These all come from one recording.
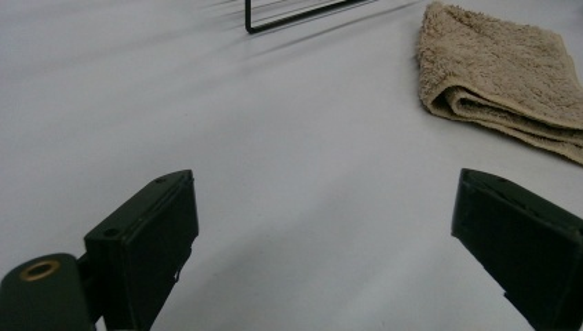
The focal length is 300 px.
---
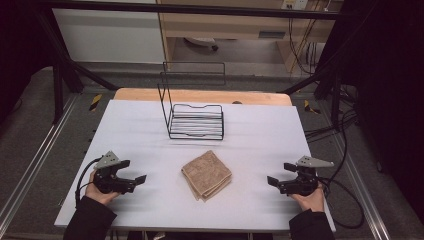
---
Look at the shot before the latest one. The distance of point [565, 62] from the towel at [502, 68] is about 6.5 cm.
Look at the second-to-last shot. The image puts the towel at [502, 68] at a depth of 22.1 cm.
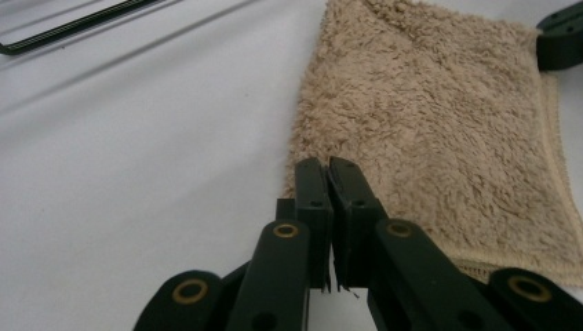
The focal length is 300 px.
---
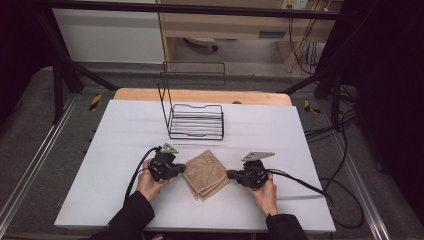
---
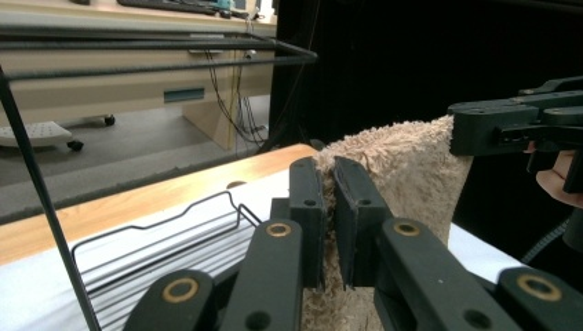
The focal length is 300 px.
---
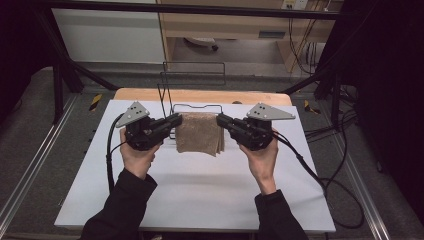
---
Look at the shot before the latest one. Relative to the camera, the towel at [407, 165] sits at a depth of 15.3 cm.
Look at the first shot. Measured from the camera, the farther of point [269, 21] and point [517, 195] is point [269, 21].
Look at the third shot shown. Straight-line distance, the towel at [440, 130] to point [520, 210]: 4.2 cm.
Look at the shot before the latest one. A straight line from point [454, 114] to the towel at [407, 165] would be 3.8 cm long.
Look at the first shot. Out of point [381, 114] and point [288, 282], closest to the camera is point [288, 282].
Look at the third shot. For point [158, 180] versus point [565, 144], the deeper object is point [565, 144].
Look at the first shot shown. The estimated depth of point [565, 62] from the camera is 23.7 cm.
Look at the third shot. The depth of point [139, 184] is 12.1 cm.
